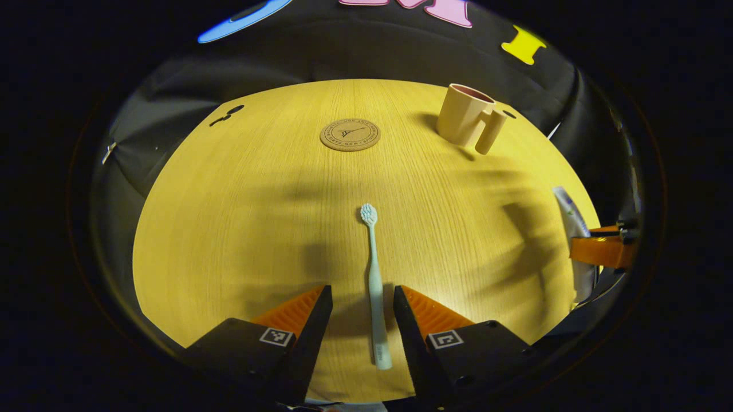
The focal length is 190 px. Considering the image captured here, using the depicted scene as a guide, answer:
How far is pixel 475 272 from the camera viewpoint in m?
0.15

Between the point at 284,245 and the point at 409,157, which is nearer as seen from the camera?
the point at 284,245

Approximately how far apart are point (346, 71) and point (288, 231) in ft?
1.82

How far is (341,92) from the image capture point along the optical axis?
36.2 centimetres

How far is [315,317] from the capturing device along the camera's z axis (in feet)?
0.29

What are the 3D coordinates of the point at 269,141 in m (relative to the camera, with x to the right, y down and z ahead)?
(-0.154, -0.125, 0.247)

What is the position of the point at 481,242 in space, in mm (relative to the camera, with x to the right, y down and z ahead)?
(123, 39, 164)

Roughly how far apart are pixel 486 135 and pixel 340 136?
211 millimetres

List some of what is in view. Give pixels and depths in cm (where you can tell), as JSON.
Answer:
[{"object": "cup", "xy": [464, 117], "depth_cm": 20.5}, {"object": "toothpaste", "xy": [570, 214]}, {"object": "coaster", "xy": [350, 134], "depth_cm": 25.3}, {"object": "wooden desktop", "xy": [240, 217], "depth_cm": 17.3}, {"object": "pale blue toothbrush", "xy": [373, 269], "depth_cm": 14.8}]

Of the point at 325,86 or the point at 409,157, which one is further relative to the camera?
the point at 325,86

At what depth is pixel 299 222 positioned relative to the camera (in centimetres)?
17.4

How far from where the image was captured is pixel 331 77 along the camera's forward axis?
42.0 centimetres

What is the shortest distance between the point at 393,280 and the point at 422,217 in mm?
77

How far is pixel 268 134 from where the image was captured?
25.8 centimetres

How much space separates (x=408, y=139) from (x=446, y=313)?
0.25 meters

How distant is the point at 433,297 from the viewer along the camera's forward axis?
136 mm

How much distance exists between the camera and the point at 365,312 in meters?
0.13
